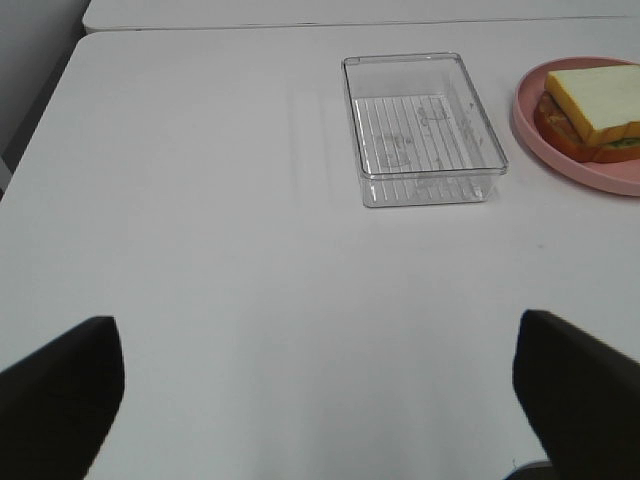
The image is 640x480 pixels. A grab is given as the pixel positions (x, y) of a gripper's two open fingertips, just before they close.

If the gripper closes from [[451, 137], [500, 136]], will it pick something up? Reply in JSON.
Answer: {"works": true}

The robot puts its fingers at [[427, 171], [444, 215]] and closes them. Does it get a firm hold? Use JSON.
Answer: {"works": true}

